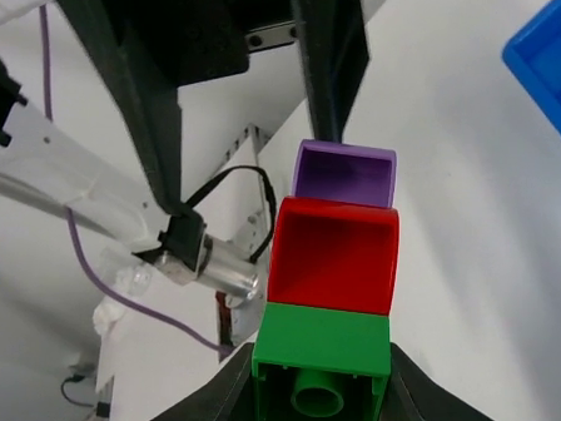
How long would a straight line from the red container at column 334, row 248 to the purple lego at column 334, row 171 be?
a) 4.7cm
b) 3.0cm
b) 3.0cm

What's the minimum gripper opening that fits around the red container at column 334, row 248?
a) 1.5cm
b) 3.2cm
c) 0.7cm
b) 3.2cm

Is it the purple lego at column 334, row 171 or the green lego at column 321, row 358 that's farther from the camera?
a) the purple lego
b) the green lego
a) the purple lego

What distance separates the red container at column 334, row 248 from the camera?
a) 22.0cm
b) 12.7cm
b) 12.7cm

